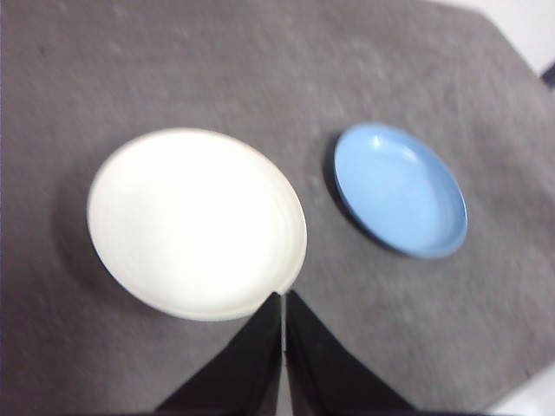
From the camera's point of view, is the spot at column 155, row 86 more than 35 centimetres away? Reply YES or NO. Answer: YES.
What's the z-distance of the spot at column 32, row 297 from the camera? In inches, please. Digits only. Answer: 11.8
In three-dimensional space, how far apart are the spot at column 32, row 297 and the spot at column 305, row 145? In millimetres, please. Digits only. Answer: 338
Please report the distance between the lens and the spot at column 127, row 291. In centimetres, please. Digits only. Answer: 33.2
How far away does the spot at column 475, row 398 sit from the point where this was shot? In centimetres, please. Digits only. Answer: 41.3
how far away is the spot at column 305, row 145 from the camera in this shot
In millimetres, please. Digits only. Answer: 509
